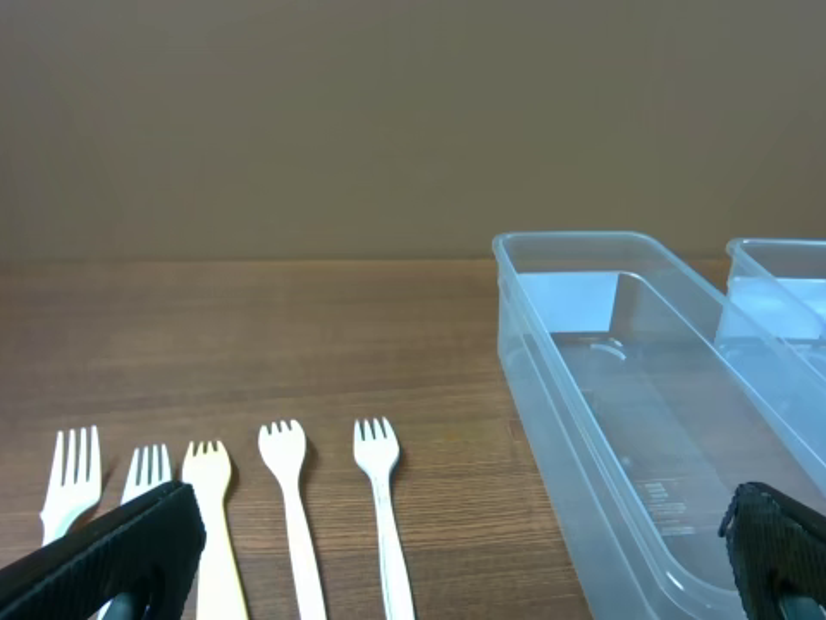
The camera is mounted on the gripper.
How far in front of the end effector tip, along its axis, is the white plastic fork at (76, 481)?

~17.8 centimetres

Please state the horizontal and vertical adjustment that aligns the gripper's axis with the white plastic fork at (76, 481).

23.2 centimetres to the left, 16.2 centimetres down

